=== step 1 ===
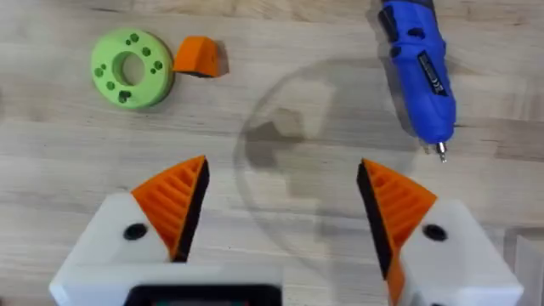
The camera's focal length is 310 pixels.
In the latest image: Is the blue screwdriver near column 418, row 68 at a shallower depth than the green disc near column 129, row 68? Yes.
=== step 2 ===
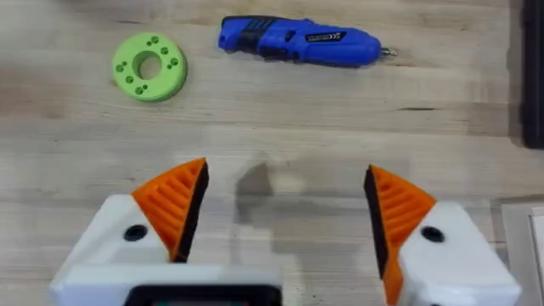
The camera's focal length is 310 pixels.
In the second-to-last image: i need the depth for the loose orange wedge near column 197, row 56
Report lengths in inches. 11.2 in.
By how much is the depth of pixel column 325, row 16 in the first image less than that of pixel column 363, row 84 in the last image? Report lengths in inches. 2.9 in.
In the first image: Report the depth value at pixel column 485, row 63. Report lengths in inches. 13.6 in.
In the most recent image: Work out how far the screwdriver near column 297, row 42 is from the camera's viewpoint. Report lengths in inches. 15.1 in.
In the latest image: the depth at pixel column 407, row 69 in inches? 16.7 in.
